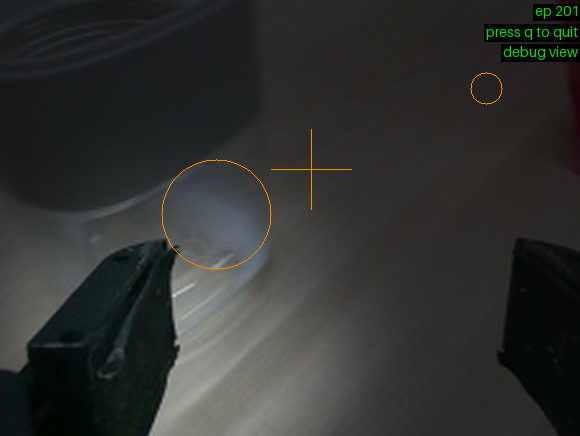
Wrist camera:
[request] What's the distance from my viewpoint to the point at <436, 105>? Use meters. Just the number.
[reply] 0.270
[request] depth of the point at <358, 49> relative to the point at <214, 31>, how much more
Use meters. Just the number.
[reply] 0.188
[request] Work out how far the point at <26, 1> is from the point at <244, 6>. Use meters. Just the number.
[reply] 0.067
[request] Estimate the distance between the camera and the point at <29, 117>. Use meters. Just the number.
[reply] 0.108
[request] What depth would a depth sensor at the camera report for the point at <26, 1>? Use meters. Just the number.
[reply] 0.152
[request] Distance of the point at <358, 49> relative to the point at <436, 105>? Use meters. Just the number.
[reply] 0.065
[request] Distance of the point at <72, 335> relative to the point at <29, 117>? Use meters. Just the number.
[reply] 0.055
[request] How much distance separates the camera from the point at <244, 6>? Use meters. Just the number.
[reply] 0.128
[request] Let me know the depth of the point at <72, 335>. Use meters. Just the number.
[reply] 0.071
